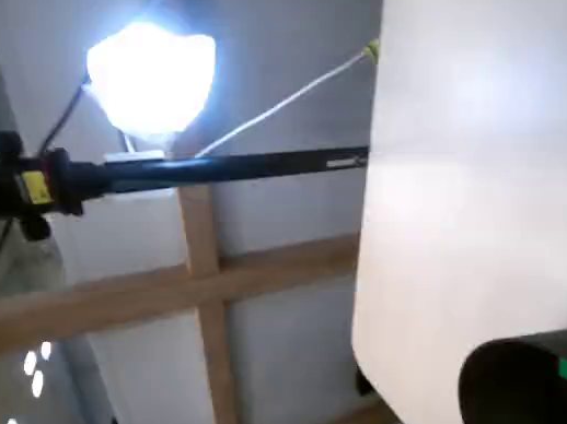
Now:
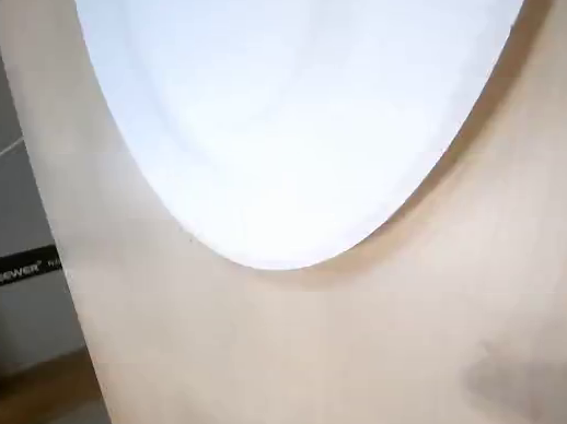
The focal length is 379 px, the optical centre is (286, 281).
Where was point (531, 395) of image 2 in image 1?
out of view
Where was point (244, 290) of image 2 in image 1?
out of view
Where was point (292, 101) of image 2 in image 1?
out of view
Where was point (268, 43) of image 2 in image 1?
out of view
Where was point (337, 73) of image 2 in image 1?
out of view
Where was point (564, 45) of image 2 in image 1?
out of view
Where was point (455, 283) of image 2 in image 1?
out of view
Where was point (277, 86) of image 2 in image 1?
out of view
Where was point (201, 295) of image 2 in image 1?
out of view
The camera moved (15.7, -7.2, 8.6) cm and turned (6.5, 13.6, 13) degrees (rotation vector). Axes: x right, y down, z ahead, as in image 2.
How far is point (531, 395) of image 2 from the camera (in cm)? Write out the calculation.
Same point in image 1: out of view, so can't triangulate
Depth by eye ≈ 10.0 cm
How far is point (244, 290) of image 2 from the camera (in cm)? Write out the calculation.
Same point in image 1: out of view, so can't triangulate
Depth by eye ≈ 16.5 cm
